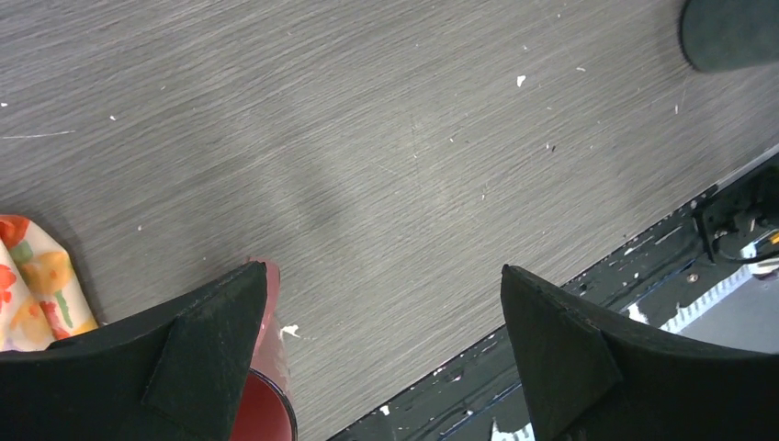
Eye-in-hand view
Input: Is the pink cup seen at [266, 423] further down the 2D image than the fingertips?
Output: Yes.
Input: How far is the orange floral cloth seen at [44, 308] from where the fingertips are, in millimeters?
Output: 226 millimeters.
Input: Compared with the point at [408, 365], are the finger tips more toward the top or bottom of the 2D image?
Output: Top.
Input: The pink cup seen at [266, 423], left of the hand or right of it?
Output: Left.
